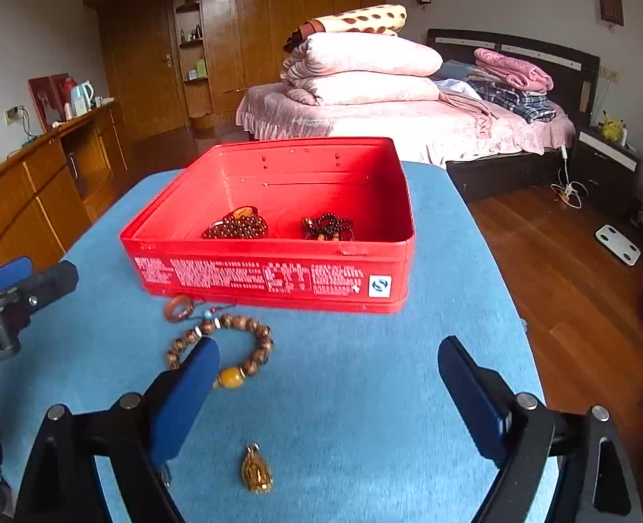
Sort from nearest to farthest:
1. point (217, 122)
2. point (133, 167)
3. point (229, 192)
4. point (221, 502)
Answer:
point (221, 502), point (229, 192), point (133, 167), point (217, 122)

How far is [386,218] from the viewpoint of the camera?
322mm

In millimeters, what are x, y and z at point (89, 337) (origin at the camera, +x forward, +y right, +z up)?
(216, -227, -73)

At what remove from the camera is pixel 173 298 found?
25.2 cm

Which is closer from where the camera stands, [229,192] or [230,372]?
[230,372]

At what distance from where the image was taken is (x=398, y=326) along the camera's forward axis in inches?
8.42

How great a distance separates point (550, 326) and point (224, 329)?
3.232ft

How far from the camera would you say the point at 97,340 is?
0.213 meters

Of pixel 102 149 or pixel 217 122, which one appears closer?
pixel 102 149

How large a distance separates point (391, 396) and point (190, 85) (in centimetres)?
376.1

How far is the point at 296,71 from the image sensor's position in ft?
3.684

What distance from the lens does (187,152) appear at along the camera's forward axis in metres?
2.432

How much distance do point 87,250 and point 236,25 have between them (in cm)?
333.4

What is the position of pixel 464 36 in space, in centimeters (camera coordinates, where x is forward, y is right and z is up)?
(196.4, 134.6, 215.1)

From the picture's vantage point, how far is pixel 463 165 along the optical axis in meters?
1.132

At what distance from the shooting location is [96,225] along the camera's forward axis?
0.386 meters

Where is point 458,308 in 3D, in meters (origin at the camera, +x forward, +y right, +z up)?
(0.222, 0.112, -0.038)

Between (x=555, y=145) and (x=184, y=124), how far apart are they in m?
3.936

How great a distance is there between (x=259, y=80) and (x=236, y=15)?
0.878 m

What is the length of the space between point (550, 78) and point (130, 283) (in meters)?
1.976

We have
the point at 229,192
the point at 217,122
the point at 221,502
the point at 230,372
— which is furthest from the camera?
the point at 217,122

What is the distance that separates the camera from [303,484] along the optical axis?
0.430ft
